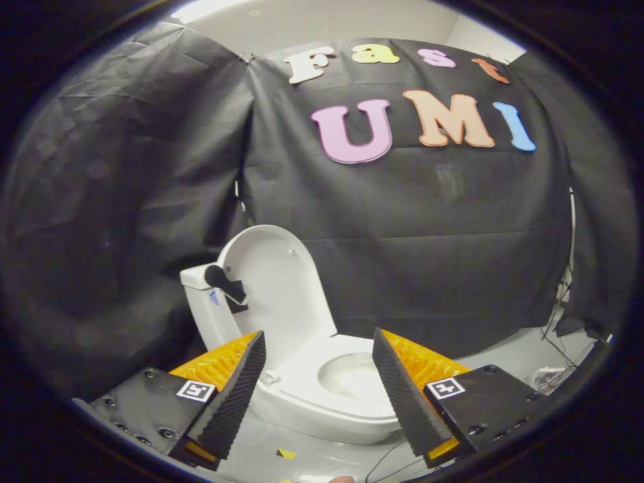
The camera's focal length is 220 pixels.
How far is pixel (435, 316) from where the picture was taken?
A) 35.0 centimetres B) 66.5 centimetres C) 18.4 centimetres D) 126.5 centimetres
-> B)
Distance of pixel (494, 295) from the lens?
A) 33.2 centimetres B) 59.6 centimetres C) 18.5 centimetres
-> B)
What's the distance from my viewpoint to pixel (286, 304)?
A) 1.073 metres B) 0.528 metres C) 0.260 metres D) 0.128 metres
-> B)
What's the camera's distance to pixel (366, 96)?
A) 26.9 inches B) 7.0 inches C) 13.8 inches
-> A)
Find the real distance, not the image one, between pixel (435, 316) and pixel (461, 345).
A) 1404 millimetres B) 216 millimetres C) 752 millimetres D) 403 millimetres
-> B)
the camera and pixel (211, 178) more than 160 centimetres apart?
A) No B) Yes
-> A)
